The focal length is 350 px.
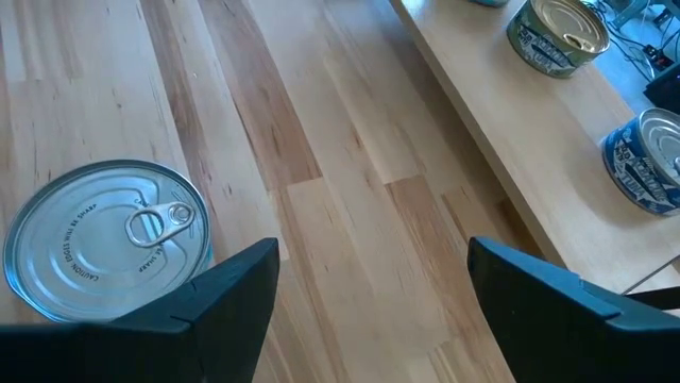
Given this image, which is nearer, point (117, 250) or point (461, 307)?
point (117, 250)

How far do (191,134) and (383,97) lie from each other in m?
0.163

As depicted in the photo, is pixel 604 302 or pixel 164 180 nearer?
pixel 604 302

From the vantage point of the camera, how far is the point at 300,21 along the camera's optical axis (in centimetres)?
32.1

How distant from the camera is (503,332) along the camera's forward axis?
88 mm

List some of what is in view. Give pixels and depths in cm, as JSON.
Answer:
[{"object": "silver-topped tin", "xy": [106, 239], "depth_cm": 16.8}]

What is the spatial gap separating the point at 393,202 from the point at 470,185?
0.077m

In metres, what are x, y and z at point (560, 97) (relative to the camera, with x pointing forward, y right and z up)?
(0.312, 0.195, 0.086)

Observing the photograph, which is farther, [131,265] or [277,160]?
[277,160]

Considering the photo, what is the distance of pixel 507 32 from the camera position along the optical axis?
0.334 metres

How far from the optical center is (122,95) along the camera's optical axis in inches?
9.28

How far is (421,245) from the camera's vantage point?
25.4 centimetres

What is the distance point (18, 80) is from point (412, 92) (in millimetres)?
293

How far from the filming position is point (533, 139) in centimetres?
27.6

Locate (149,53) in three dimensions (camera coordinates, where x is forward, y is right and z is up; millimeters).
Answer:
(257, -148, 104)

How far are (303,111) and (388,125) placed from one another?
0.242ft

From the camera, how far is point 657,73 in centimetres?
235.1

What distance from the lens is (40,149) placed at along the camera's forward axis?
20.5 cm
